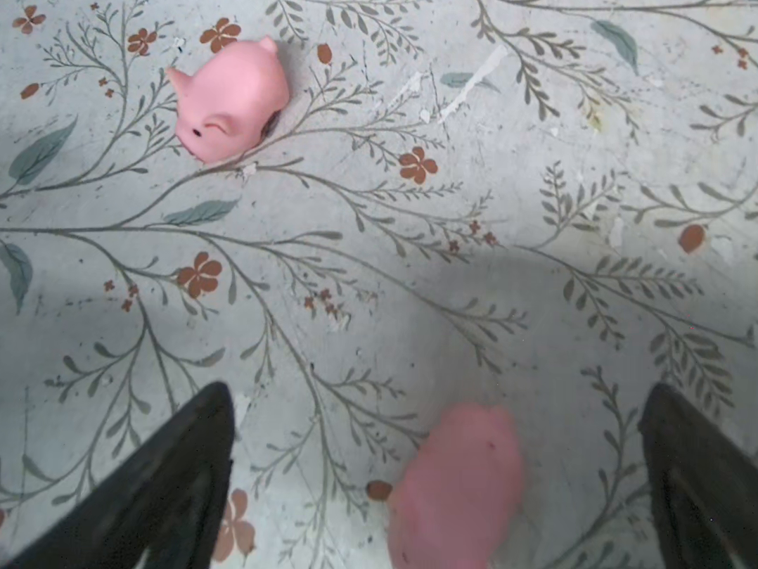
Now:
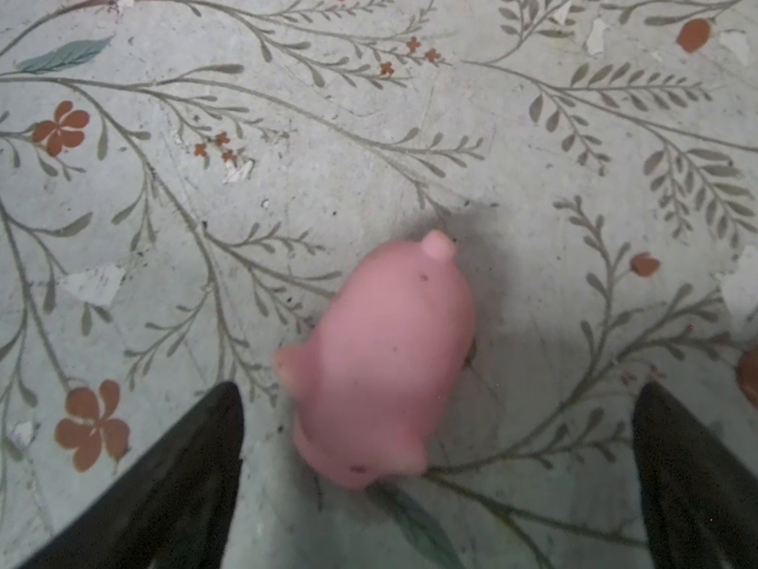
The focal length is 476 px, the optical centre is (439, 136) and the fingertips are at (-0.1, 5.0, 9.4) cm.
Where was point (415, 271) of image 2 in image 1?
[485, 440]
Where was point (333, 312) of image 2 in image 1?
[421, 463]
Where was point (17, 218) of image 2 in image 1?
[165, 348]
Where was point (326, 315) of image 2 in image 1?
[416, 464]
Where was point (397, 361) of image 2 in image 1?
[472, 513]
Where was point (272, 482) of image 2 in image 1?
out of view
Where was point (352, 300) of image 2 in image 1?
[437, 457]
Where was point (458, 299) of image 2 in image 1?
[515, 464]
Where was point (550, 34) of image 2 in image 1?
[581, 227]
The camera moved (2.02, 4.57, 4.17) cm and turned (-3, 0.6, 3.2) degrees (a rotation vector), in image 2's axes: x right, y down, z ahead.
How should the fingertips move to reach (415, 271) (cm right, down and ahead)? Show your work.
Match in image 1: (485, 440)
Lens distortion: small, but non-square pixels can throw off triangulation
Depth ≈ 9.4 cm
Right of the camera ≈ -0.5 cm
Down from the camera ≈ 2.5 cm
From the fingertips = (right, down, depth) - fingertips = (-0.5, 2.5, 9.4) - (-0.1, 5.0, 9.4) = (-0.4, -2.5, 0.0) cm
Between the fingers? no
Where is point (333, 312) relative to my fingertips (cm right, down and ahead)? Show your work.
Match in image 1: (421, 463)
Lens distortion: small, but non-square pixels can throw off triangulation
Depth ≈ 9.6 cm
Right of the camera ≈ -2.1 cm
Down from the camera ≈ 3.3 cm
From the fingertips = (right, down, depth) - fingertips = (-2.1, 3.3, 9.6) - (-0.1, 5.0, 9.4) = (-2.0, -1.7, 0.2) cm
Between the fingers? maybe
